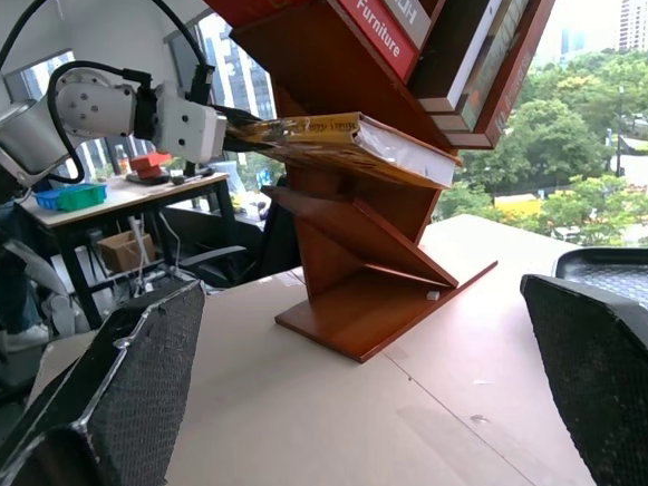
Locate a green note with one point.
no green note in this image
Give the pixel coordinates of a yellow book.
column 337, row 138
